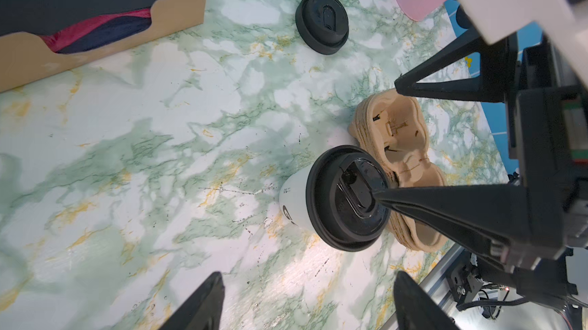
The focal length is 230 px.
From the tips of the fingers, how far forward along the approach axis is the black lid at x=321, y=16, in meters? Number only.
0.333
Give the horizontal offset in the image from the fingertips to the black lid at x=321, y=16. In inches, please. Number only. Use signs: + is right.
+1.0
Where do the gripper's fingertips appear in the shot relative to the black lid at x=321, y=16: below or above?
below
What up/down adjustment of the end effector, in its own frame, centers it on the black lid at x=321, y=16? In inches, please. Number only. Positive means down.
-4.3
